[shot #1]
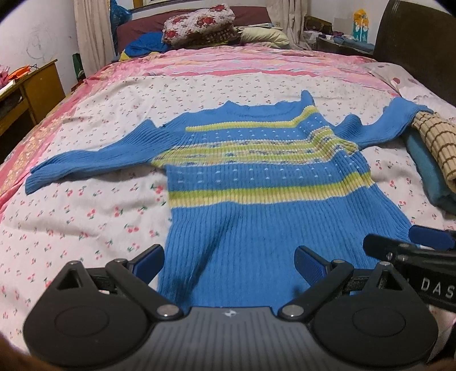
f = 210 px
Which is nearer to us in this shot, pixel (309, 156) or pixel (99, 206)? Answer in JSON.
{"result": "pixel (99, 206)"}
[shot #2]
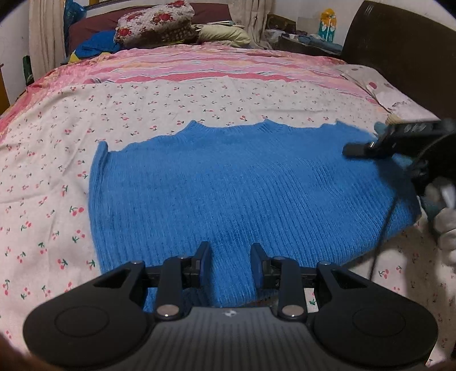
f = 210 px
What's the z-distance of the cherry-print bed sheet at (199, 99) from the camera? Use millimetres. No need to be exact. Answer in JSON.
{"result_mm": 406}
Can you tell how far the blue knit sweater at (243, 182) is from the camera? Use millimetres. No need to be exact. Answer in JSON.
{"result_mm": 200}
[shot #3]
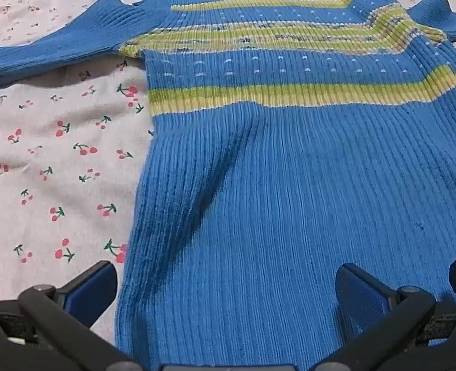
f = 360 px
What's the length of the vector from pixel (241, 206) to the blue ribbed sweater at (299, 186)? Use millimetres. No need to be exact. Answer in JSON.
{"result_mm": 39}
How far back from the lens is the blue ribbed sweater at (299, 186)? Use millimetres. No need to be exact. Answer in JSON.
{"result_mm": 219}
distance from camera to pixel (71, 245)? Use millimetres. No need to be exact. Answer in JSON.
{"result_mm": 208}
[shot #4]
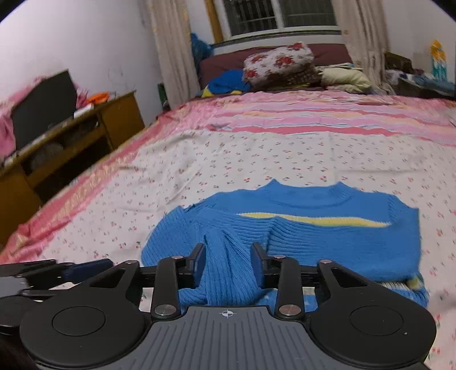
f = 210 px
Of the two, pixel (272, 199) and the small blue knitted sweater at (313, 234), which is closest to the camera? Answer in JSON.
{"result": "small blue knitted sweater at (313, 234)"}
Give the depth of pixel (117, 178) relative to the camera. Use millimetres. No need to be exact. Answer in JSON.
{"result_mm": 592}
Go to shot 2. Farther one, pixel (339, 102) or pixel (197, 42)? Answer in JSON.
{"result": "pixel (197, 42)"}
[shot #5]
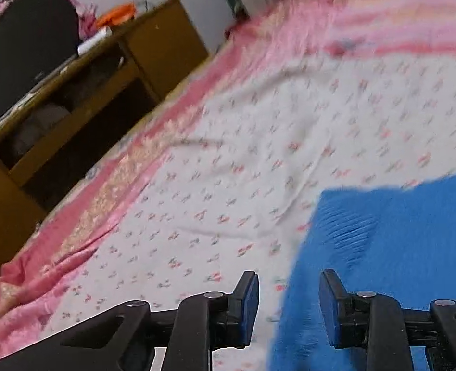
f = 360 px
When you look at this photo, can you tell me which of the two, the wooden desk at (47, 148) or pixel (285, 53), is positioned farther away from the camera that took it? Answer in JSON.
{"result": "wooden desk at (47, 148)"}
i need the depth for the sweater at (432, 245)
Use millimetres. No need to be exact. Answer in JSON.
{"result_mm": 231}
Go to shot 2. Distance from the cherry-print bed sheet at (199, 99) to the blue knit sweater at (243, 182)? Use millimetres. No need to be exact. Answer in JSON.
{"result_mm": 289}
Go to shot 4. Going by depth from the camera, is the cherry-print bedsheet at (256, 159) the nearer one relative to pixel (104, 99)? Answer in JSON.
{"result": true}
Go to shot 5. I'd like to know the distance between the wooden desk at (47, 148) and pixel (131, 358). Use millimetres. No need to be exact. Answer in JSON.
{"result_mm": 1227}
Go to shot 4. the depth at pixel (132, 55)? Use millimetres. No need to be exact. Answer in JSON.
{"result_mm": 1791}
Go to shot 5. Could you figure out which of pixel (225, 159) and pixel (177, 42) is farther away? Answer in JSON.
{"result": "pixel (177, 42)"}
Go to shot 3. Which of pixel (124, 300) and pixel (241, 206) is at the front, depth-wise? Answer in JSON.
{"result": "pixel (124, 300)"}
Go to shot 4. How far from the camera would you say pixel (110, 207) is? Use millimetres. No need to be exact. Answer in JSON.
{"result_mm": 454}
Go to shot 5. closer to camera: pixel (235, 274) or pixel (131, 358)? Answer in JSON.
{"result": "pixel (131, 358)"}
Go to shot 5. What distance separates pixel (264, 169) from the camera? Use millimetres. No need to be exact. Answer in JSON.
{"result_mm": 446}
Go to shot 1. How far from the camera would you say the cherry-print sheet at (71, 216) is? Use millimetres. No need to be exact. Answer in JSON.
{"result_mm": 244}
